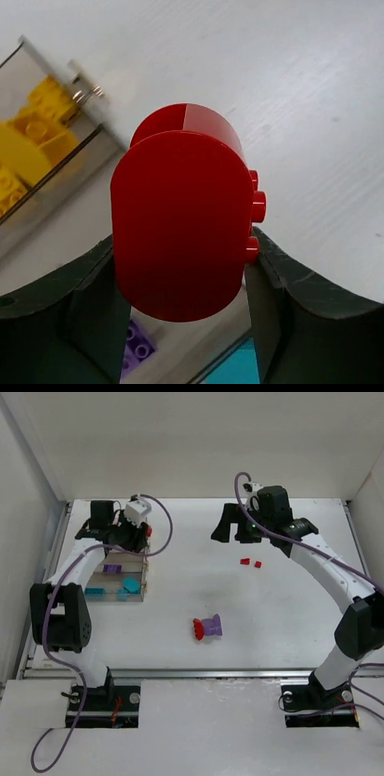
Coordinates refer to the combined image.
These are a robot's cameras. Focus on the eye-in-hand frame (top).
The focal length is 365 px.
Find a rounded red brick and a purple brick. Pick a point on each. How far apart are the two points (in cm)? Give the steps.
Rounded red brick: at (180, 226), depth ~ 9.9 cm
Purple brick: at (136, 342), depth ~ 26.5 cm
Difference in the image plane ~ 10.9 cm
Depth difference = 26.5 - 9.9 = 16.6 cm
Total distance = sqrt(difference in the image plane**2 + depth difference**2) = sqrt(10.9**2 + 16.6**2) = 19.9 cm
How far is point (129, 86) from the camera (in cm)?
29.4
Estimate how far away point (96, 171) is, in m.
0.292
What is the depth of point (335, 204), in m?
0.280
